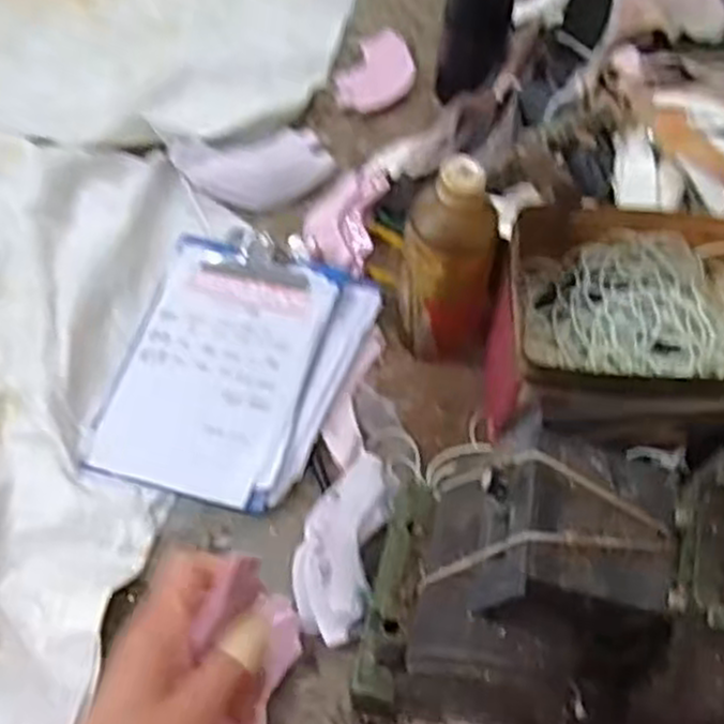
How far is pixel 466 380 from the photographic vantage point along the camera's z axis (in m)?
0.70

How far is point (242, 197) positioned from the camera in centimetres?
76.7

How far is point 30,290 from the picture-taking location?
701mm

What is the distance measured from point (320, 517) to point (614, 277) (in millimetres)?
280

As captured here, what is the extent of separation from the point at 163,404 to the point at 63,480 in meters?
0.09

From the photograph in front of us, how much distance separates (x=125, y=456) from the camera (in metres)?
0.65

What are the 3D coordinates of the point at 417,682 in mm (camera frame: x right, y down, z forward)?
(30, 175, 438)

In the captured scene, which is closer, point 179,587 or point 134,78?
point 179,587

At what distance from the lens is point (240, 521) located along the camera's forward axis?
62.1 cm

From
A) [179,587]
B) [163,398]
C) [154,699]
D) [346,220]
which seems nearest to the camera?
[154,699]

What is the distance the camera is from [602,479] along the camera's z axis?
0.42 meters

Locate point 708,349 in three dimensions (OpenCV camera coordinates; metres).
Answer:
(0.244, -0.008, 0.577)

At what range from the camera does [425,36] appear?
0.89 metres

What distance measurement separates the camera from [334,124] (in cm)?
82.6

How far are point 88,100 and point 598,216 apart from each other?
0.49 metres

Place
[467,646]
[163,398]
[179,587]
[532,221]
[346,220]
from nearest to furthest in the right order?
1. [179,587]
2. [467,646]
3. [532,221]
4. [163,398]
5. [346,220]

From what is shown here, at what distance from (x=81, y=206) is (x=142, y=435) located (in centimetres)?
21.9

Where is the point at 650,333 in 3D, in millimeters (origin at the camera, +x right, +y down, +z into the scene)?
(205, -19, 585)

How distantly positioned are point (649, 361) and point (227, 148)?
0.43 metres

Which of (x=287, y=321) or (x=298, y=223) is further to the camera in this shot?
(x=298, y=223)

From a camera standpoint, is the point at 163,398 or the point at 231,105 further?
the point at 231,105

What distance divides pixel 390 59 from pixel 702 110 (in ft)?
1.02

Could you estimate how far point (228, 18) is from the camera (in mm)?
902
